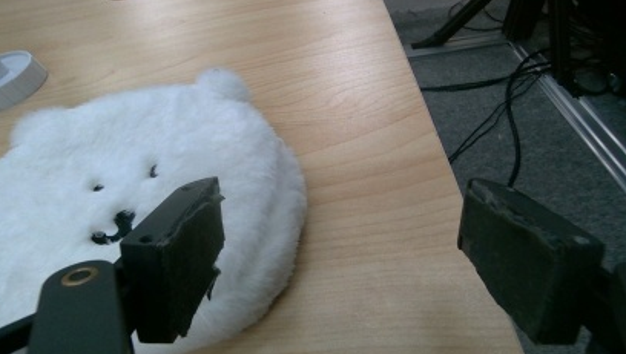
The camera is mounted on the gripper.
* **closer: the surface at x=36, y=293 or the pouch at x=105, y=186:** the surface at x=36, y=293
* **the surface at x=461, y=299 vs the surface at x=522, y=138 farther:** the surface at x=522, y=138
* **dist the surface at x=522, y=238 to the pouch at x=105, y=186:** 6.2 in
